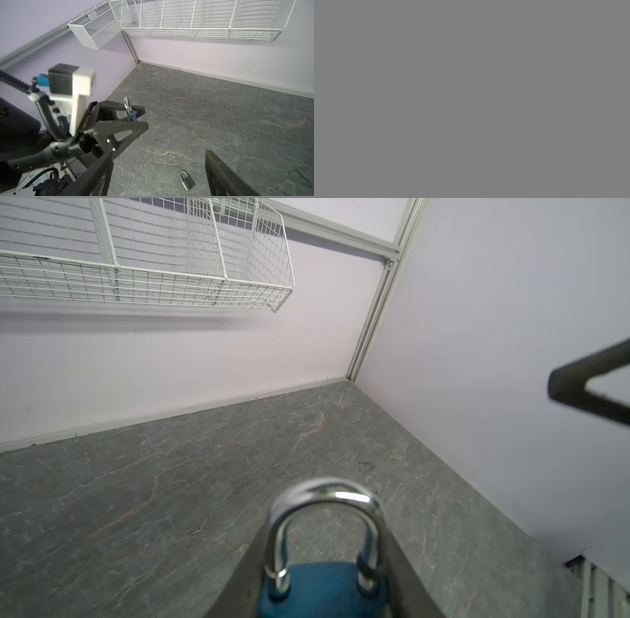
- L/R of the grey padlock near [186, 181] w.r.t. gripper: right
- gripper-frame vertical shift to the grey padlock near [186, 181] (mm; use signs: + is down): 316
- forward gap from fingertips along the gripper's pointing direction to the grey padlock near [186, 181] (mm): 140
